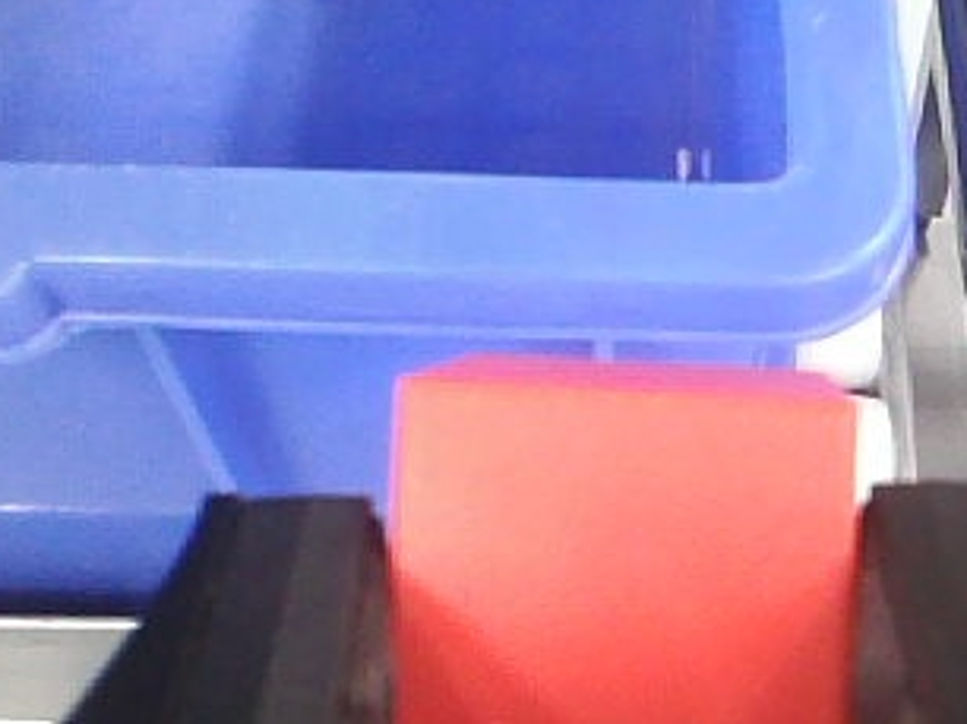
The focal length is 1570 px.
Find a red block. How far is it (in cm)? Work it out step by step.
Position in the image: (620, 539)
Endpoints: (396, 611), (851, 625)
Size in the image = sqrt((851 - 396)^2 + (625 - 611)^2) = 455 px
True size: about 3.1 cm
Depth = focal length * true size / size in the image = 1570 * 3.1 / 455 = 10.7 cm
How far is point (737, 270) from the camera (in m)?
0.205
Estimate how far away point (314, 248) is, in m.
0.205
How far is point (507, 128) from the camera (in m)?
0.432
